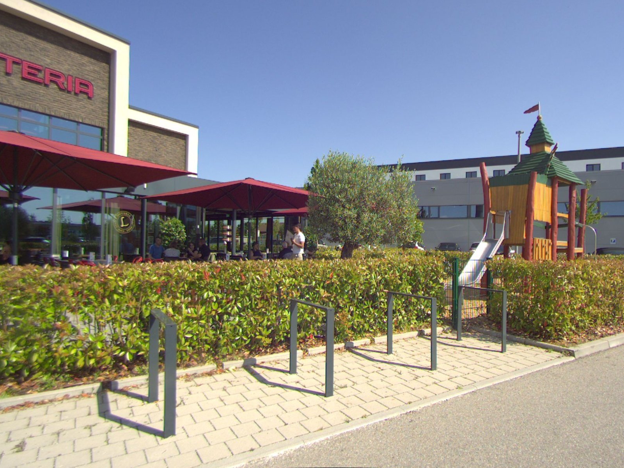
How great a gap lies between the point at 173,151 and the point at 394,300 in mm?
16206

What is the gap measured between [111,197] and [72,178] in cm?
581

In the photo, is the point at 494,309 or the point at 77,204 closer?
the point at 494,309

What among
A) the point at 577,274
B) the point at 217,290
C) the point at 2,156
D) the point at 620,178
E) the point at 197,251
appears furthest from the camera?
the point at 620,178

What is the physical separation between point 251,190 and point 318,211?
283 inches

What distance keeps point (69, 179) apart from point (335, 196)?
7.49m

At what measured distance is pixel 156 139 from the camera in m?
18.5

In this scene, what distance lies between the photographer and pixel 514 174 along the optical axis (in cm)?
1035

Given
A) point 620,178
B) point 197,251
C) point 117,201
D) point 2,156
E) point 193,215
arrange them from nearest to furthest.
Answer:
point 2,156
point 197,251
point 193,215
point 117,201
point 620,178

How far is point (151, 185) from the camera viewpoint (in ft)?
45.0

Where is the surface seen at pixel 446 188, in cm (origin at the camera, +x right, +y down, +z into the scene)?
(1195, -391, 3338)

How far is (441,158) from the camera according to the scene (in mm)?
62181

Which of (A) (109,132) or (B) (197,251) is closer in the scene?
(B) (197,251)

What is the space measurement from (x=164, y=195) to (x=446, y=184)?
2710 cm

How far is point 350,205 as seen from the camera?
20.6 ft

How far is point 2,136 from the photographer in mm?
6047

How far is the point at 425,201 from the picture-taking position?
34.2m

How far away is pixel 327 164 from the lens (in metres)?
6.44

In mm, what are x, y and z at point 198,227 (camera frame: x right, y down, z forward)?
(-4059, -229, 14127)

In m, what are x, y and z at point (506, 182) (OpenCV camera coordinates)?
(5.46, -1.39, 10.46)

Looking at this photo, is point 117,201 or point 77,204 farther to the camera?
point 77,204

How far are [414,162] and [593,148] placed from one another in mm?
25631

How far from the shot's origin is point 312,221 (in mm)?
6510
